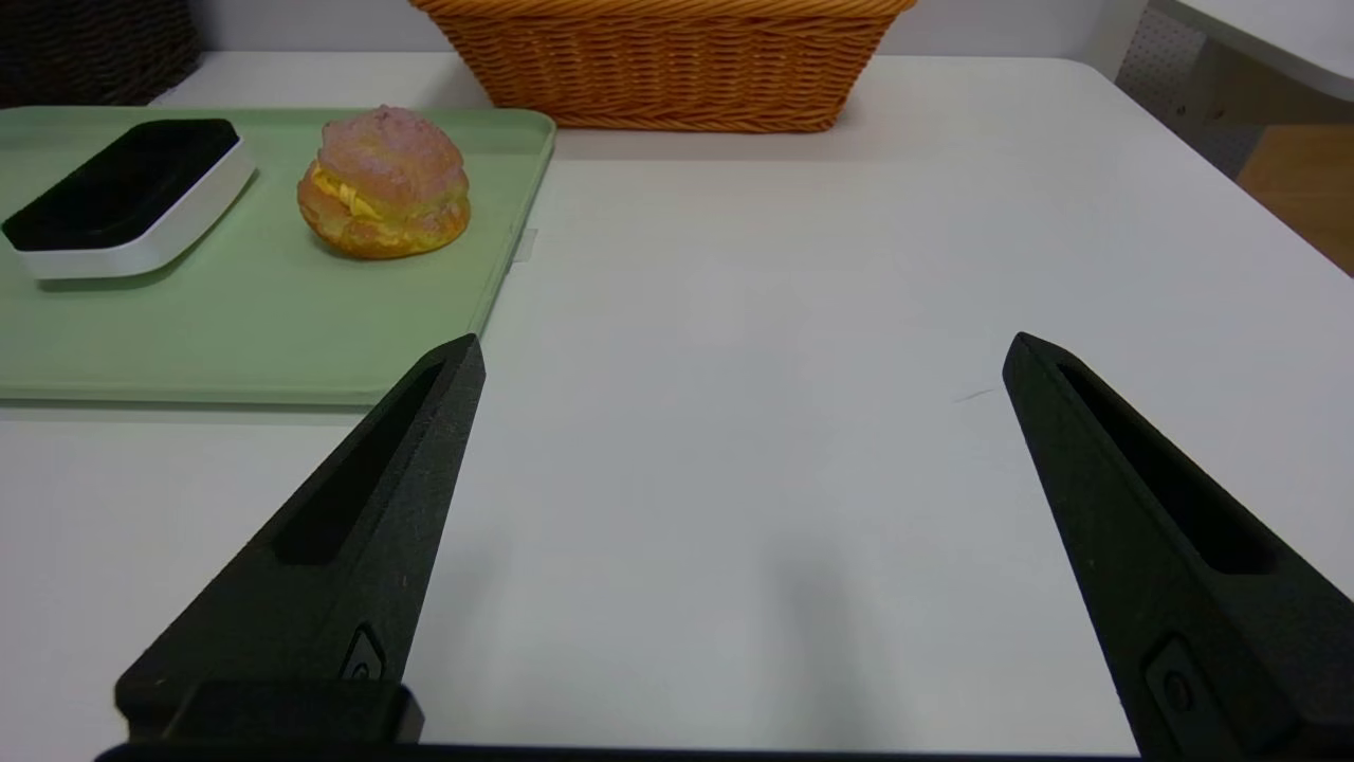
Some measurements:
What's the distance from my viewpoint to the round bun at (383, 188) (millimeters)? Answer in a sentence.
The round bun at (383, 188) lies at roughly 314 mm from the camera.
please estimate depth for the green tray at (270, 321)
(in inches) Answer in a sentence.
Measured from the camera, the green tray at (270, 321) is 11.8 in away.
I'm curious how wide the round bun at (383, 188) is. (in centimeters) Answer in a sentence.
To grasp the round bun at (383, 188), the gripper must open about 7.8 cm.
